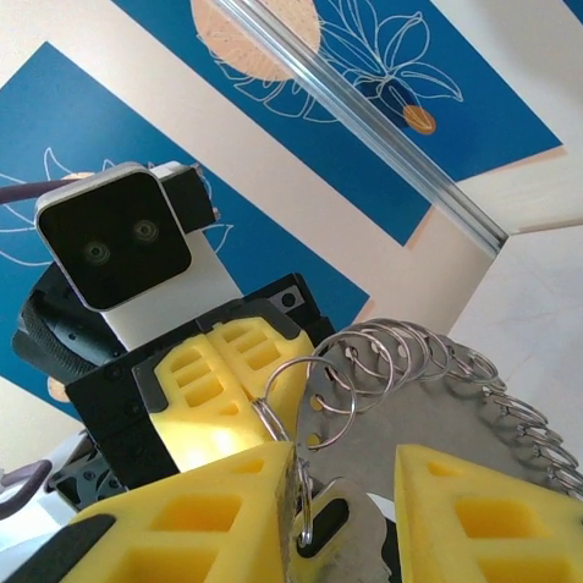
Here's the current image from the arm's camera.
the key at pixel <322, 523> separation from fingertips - 21 millimeters
